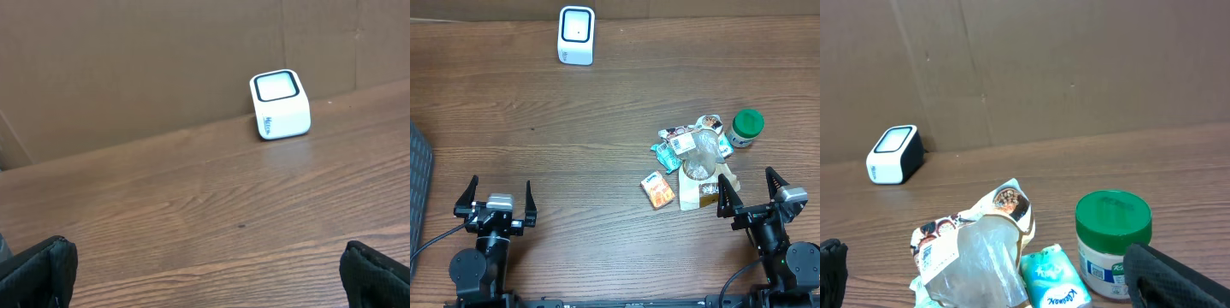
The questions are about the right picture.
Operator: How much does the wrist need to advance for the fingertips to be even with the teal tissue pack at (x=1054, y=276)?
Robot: About 12.1 centimeters
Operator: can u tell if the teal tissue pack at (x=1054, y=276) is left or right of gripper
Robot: Right
